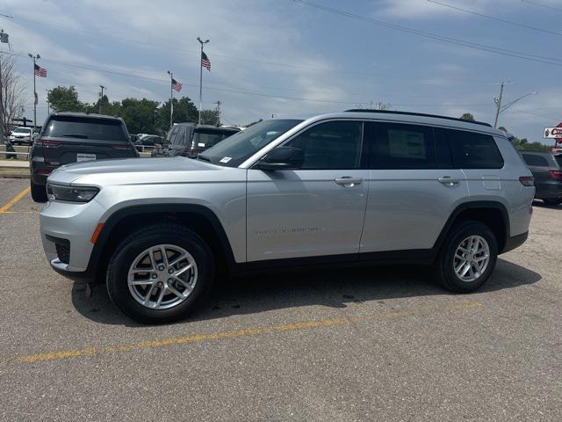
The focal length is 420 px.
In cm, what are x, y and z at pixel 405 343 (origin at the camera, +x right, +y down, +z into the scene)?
(98, 104, 332)

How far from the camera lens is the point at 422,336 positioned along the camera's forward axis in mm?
3461

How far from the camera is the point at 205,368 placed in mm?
2834

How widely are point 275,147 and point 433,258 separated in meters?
2.13

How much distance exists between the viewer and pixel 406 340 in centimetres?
337

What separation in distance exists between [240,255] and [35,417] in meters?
1.81

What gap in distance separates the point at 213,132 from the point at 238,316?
8.31 metres

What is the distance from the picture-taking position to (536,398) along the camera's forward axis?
106 inches

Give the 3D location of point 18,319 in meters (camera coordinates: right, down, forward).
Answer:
(-2.09, 0.87, 3.36)

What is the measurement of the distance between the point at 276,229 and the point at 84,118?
5.62 metres

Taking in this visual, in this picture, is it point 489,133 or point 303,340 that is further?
point 489,133

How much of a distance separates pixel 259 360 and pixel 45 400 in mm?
1328

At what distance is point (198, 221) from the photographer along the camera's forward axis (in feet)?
11.6

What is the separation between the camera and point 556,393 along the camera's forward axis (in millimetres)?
2762

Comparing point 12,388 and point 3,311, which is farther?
point 3,311

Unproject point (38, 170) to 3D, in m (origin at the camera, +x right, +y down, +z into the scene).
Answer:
(-4.29, -0.72, 7.44)

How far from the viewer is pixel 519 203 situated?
4695mm

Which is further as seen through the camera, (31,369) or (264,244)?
(264,244)

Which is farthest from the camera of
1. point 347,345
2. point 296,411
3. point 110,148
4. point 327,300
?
point 110,148

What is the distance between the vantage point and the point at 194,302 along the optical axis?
3.50m

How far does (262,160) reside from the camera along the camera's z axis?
11.8ft

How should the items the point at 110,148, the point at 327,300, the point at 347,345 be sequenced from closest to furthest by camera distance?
the point at 347,345, the point at 327,300, the point at 110,148

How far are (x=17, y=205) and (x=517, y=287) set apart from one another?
27.5ft
